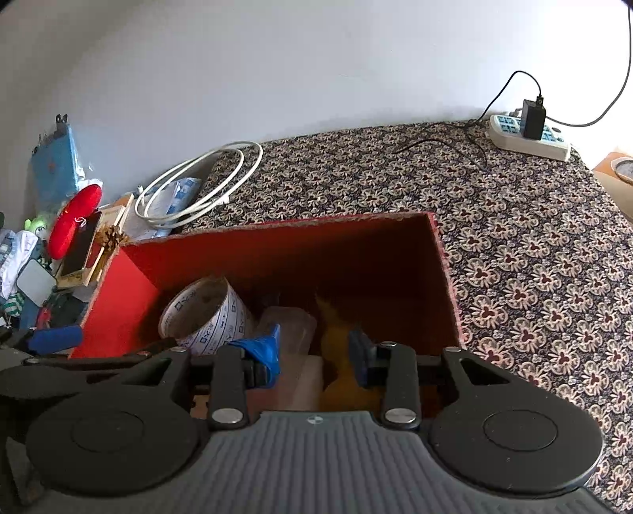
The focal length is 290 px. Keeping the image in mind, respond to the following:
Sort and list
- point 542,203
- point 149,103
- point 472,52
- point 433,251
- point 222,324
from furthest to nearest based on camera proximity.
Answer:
point 149,103 > point 472,52 > point 542,203 > point 222,324 > point 433,251

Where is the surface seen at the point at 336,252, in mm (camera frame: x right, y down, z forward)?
(16, -4, 240)

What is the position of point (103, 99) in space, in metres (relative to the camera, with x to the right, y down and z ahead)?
(-0.499, -0.369, 0.477)

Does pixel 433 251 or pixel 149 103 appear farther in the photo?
pixel 149 103

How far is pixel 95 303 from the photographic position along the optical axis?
0.212 meters

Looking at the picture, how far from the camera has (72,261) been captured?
1.433 ft

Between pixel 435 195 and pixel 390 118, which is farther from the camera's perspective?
pixel 390 118

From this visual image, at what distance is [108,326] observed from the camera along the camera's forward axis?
0.224m

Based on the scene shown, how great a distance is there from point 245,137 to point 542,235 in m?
0.585

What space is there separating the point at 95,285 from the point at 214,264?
34.9 cm

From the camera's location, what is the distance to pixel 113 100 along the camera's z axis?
48.6 cm

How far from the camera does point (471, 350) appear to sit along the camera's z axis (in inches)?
9.89

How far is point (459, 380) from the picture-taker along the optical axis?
0.066 m

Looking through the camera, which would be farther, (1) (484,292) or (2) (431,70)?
(2) (431,70)

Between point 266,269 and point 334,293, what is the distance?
0.070m

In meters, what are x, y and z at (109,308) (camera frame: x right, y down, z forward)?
(-0.199, 0.049, 0.229)

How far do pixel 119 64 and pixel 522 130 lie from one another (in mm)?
819

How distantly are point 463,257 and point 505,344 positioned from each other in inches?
4.62

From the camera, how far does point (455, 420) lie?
0.051 metres

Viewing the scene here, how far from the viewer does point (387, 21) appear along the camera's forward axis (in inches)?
15.44

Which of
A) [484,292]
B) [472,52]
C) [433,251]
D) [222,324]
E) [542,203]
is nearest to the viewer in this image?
[433,251]

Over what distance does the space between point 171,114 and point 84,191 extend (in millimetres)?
272

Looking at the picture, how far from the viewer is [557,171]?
37.8 cm
